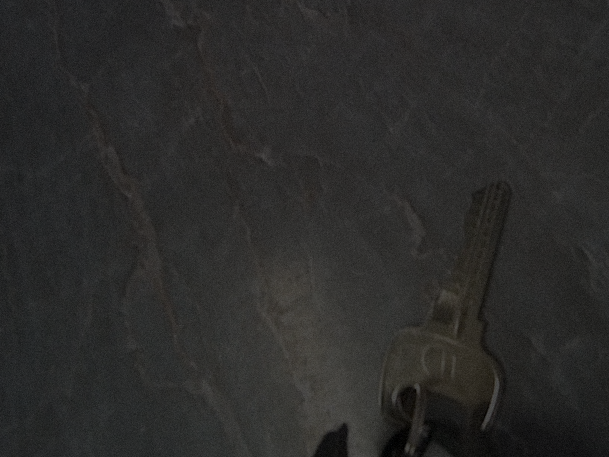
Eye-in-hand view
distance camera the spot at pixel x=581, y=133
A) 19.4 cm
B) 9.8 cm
B)
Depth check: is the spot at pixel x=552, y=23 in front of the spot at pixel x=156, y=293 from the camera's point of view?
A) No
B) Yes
B)
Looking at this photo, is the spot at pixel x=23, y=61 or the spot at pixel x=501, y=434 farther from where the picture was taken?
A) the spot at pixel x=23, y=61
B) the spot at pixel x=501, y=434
A)
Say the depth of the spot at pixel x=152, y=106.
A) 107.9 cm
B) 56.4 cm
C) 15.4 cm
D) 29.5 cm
C)
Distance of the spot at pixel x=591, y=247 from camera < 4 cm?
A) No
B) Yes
A)
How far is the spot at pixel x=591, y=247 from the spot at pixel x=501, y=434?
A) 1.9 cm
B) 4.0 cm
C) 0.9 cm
B)
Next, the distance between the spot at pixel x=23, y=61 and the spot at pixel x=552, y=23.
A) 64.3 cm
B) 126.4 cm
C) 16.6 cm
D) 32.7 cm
C)
